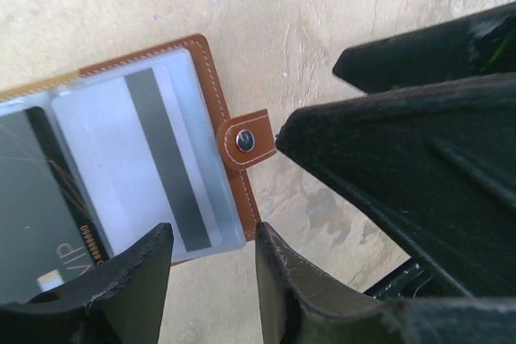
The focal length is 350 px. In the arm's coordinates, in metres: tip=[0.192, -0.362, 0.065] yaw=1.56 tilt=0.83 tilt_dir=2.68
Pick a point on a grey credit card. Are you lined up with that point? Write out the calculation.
Grey credit card: at (18, 233)
Spot straight below the gripper: (200, 222)
Gap right in the image ≈ -0.075 m
Gap up in the image ≈ -0.003 m
Image right, in the arm's axes = (cos(yaw), sin(yaw)) = (cos(1.56), sin(1.56)) = (0.011, 1.000)
Image up, in the arm's axes = (-sin(yaw), cos(yaw)) = (-1.000, 0.011)
Move = gap right * image right + gap up * image up = -0.075 * (0.011, 1.000) + (-0.003) * (-1.000, 0.011) = (0.002, -0.075) m
Goal = tip + move = (0.192, -0.362) + (0.002, -0.075) = (0.194, -0.437) m
Length of the move = sqrt(0.002^2 + (-0.075)^2) = 0.075 m
Lined up (within 0.02 m)? 0.075 >= 0.02, so no
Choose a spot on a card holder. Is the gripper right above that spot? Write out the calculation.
Card holder: at (103, 103)
Spot straight below the gripper: (200, 222)
Gap right in the image ≈ -0.040 m
Gap up in the image ≈ 0.054 m
Image right, in the arm's axes = (cos(yaw), sin(yaw)) = (cos(1.56), sin(1.56)) = (0.011, 1.000)
Image up, in the arm's axes = (-sin(yaw), cos(yaw)) = (-1.000, 0.011)
Move = gap right * image right + gap up * image up = -0.040 * (0.011, 1.000) + 0.054 * (-1.000, 0.011) = (-0.054, -0.039) m
Goal = tip + move = (0.192, -0.362) + (-0.054, -0.039) = (0.138, -0.401) m
Length of the move = sqrt((-0.054)^2 + (-0.039)^2) = 0.067 m
Lined up (within 0.02 m)? 0.067 >= 0.02, so no
